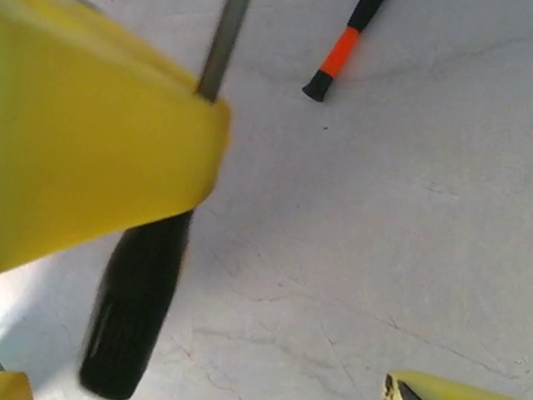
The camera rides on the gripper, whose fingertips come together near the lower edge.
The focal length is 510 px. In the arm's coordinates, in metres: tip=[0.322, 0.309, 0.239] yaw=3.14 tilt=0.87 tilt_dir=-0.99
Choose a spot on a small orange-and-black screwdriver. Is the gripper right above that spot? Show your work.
Small orange-and-black screwdriver: at (352, 32)
Spot straight below the gripper: (432, 350)
Offset right in the image ≈ -0.022 m
Offset up in the image ≈ 0.194 m
Image right, in the arm's axes = (cos(yaw), sin(yaw)) = (cos(3.14), sin(3.14)) = (-1.000, 0.002)
Image up, in the arm's axes = (-sin(yaw), cos(yaw)) = (-0.002, -1.000)
Move = offset right × image right + offset up × image up = -0.022 × (-1.000, 0.002) + 0.194 × (-0.002, -1.000) = (0.022, -0.194) m
New position = tip + move = (0.322, 0.309) + (0.022, -0.194) = (0.344, 0.115) m
Length of the move = √(0.022² + (-0.194)²) = 0.195 m
Lined up (within 0.02 m)? 0.195 ≥ 0.02, so no
